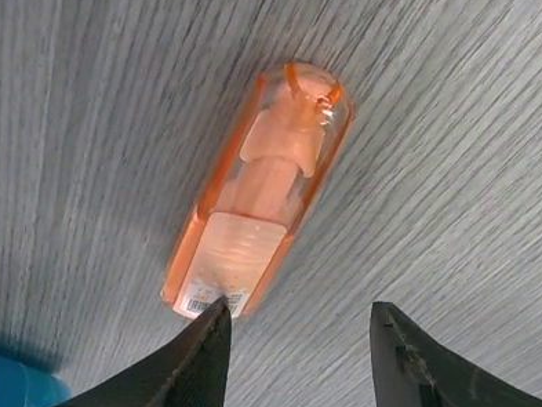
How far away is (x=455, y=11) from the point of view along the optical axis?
0.325 feet

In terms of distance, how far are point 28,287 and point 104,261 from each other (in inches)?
1.18

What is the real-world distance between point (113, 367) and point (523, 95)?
17.4cm

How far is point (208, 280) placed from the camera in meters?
0.14

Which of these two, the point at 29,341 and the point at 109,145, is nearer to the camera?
the point at 109,145

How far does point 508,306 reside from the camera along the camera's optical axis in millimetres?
173

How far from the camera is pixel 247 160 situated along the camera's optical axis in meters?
0.11

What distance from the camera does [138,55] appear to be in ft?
0.36

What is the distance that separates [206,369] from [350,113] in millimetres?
59

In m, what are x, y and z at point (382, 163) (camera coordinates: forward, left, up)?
(0.128, -0.026, 0.009)

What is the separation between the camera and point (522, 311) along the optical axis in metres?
0.17

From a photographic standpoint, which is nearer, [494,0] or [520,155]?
[494,0]

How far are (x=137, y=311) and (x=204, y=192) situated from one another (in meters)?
0.07

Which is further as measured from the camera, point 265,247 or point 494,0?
point 265,247

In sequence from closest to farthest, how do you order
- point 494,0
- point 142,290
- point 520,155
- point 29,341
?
1. point 494,0
2. point 520,155
3. point 142,290
4. point 29,341

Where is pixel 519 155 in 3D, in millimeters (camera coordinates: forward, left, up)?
(124, -59, 11)

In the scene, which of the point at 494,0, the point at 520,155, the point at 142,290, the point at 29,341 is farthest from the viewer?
the point at 29,341

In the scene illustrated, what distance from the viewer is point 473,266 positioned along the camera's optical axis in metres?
0.16

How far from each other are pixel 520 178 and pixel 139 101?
91 mm

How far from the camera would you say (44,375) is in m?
0.20

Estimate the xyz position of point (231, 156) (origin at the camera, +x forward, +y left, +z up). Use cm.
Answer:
(11.9, 0.8, 1.0)

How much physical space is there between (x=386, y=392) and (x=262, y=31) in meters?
0.08

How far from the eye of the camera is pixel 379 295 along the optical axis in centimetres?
17.0
